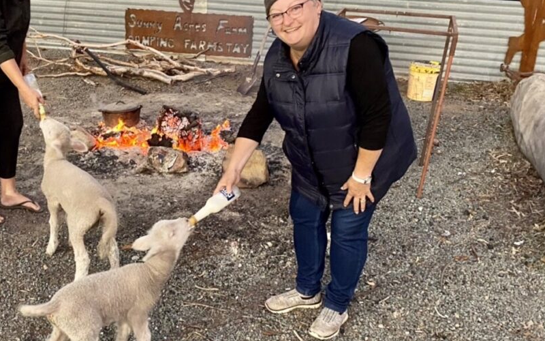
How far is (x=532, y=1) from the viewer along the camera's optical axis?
7.90m

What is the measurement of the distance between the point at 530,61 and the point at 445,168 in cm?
386

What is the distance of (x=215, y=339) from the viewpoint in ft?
9.95

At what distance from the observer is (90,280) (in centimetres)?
247

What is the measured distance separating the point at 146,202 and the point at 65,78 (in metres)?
4.07

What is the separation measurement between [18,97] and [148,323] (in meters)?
1.95

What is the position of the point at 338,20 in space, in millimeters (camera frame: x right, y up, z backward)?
(288, 658, -2348)

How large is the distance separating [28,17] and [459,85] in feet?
21.7

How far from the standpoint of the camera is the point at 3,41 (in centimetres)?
310

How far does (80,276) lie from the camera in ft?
10.6

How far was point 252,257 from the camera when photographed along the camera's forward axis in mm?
3769

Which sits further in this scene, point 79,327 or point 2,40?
point 2,40

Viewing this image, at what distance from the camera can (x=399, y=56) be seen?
857 centimetres

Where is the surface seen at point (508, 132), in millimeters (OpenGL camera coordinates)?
(2760, 449, -6463)

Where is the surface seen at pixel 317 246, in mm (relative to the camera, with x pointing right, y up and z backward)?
(256, -433, -3104)

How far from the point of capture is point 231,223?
13.6ft

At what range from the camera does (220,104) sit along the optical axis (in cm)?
681

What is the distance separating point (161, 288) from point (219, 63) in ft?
20.8

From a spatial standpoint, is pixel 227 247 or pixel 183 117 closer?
pixel 227 247

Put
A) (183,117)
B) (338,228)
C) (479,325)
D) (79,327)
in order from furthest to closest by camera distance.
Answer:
(183,117) → (479,325) → (338,228) → (79,327)

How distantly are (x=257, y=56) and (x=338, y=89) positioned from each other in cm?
557

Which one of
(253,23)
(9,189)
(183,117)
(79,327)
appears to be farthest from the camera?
(253,23)

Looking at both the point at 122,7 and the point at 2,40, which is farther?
the point at 122,7
